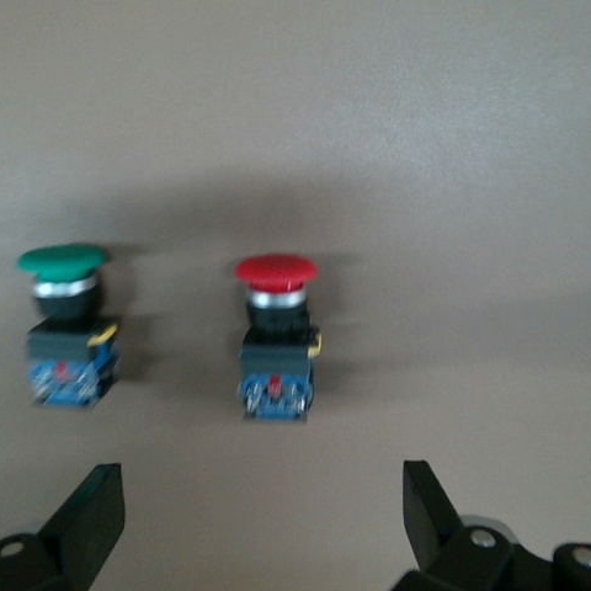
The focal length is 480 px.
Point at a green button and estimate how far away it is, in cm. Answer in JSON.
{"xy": [65, 264], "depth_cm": 22.8}
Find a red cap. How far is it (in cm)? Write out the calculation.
Position in the image: (273, 273)
Edges: (235, 273), (317, 273)
Size in pixels = 317 - 235 = 82 px
Physical size ≈ 3.9 cm
Depth = focal length × physical size / size in pixels = 480 × 3.9 / 82 = 22.8 cm
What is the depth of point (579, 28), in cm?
21.2
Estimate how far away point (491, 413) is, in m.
0.263
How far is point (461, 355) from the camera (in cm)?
25.5
